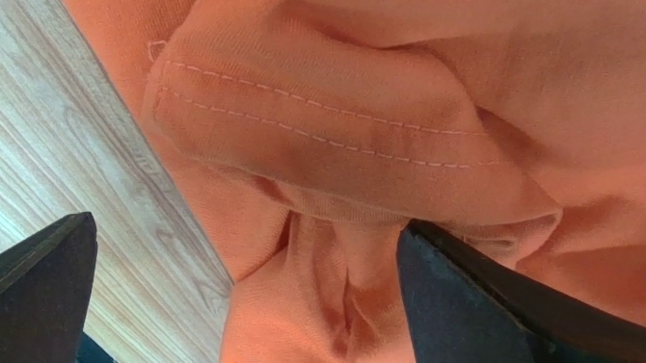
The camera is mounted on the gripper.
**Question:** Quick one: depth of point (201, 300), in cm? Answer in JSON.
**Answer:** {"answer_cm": 21.2}

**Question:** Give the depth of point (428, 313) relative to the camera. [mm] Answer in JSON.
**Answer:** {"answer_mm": 127}

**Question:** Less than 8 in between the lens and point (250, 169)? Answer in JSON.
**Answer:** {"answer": true}

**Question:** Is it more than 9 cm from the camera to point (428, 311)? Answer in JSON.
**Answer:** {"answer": true}

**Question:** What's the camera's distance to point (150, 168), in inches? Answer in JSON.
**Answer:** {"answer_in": 6.4}

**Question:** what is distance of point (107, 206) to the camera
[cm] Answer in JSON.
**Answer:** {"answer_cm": 17.4}

